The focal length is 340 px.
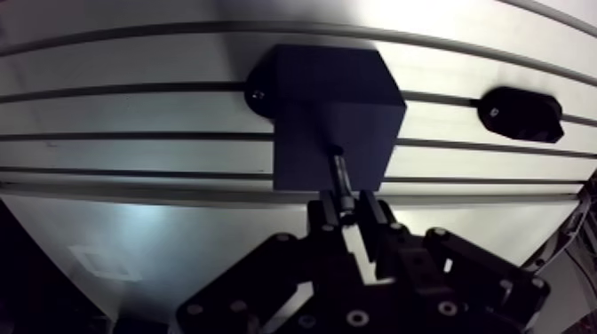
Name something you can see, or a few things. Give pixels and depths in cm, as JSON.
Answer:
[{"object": "dark block", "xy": [330, 97], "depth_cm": 18.4}, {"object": "bolt", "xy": [338, 169], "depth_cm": 19.2}]

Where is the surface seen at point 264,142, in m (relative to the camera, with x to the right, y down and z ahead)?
(-0.018, -0.024, 0.293)

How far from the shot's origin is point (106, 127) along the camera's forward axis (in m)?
0.275

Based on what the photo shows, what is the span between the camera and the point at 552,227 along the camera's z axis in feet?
1.293

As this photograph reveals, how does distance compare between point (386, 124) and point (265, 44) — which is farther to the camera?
point (265, 44)

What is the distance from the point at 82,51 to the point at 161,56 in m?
0.068

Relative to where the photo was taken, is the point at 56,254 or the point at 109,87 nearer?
the point at 109,87

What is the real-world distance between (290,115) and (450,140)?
0.184m

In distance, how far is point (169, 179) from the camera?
0.327 m

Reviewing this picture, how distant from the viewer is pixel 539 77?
23.5 cm

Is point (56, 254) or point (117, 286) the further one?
point (117, 286)

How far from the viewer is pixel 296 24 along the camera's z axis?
219 millimetres

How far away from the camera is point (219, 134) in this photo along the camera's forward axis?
29.1 cm

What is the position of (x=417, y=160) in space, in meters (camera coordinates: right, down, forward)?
(0.127, -0.010, 0.310)

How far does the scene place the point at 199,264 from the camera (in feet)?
1.403

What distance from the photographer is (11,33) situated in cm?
19.5

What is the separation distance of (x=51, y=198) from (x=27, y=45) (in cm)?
18.8
